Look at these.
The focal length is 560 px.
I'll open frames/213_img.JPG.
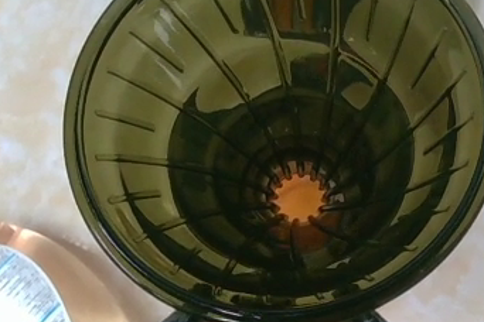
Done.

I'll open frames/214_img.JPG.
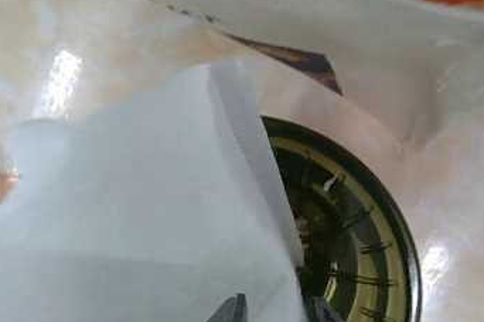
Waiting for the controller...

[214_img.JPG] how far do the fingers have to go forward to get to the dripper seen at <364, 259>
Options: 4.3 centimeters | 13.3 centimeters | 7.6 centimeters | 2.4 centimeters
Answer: 2.4 centimeters
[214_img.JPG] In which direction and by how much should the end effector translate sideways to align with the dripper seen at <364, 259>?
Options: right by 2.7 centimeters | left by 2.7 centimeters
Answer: right by 2.7 centimeters
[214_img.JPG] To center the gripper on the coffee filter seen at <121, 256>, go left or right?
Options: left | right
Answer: left
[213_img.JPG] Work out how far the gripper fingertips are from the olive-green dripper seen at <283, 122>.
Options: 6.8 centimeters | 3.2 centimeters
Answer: 6.8 centimeters
